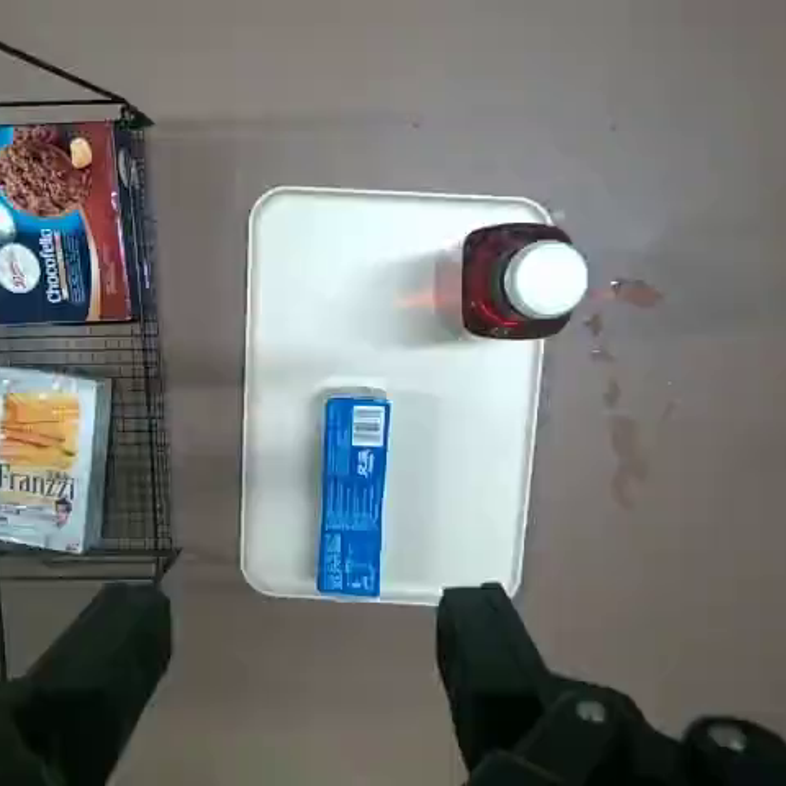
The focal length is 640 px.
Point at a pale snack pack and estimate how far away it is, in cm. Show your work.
Pixel: (45, 459)
Opposite edges: (38, 547), (49, 373)
Span in the image = sqrt((49 - 38)^2 + (547 - 373)^2) = 174 px
Real span: about 15.7 cm
Distance from the camera = focal length * real span / span in the image = 640 * 15.7 / 174 = 57.7 cm
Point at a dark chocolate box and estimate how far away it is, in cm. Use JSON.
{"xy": [51, 225], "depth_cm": 50.6}
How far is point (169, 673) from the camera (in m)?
0.64
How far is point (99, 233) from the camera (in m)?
0.51
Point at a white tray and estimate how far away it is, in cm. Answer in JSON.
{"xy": [447, 459], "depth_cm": 59.2}
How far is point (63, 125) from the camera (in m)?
0.49
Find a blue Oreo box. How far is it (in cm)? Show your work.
Pixel: (352, 490)
Opposite edges: (345, 596), (358, 391)
Span in the image = sqrt((358 - 345)^2 + (596 - 391)^2) = 205 px
Real span: about 17.9 cm
Distance from the camera = focal length * real span / span in the image = 640 * 17.9 / 205 = 55.9 cm
